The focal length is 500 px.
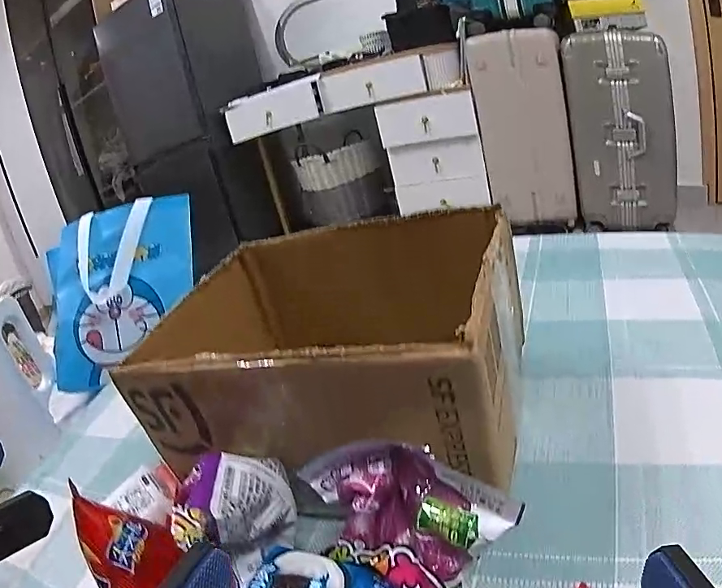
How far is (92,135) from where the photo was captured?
250.1cm

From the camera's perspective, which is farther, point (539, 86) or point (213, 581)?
point (539, 86)

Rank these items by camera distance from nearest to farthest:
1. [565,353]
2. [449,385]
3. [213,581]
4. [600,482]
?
[213,581] < [449,385] < [600,482] < [565,353]

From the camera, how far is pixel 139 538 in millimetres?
211

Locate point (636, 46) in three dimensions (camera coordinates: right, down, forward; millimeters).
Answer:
(854, -896, 1355)

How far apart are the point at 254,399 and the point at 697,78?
2.317 metres

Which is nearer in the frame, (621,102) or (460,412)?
(460,412)

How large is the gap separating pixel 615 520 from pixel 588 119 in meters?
1.669

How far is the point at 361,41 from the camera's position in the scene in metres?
2.087

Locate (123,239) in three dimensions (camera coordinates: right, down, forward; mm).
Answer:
(-338, -93, 654)

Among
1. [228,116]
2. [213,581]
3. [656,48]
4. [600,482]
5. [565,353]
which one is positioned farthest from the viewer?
[228,116]

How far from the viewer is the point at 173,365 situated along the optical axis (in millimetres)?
239

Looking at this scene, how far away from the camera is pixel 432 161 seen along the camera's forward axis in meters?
1.885

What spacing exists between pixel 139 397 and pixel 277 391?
0.103m

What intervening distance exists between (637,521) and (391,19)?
6.300 feet

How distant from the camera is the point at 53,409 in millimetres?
699

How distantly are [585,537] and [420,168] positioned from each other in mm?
1827

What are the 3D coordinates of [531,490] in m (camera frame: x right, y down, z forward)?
(0.089, 0.101, 0.235)

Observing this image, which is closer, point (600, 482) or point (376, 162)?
point (600, 482)

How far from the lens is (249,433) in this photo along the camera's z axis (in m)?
0.240

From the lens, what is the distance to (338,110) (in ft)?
6.316

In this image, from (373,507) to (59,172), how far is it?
3274 mm

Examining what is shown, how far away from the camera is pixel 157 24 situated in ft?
6.294
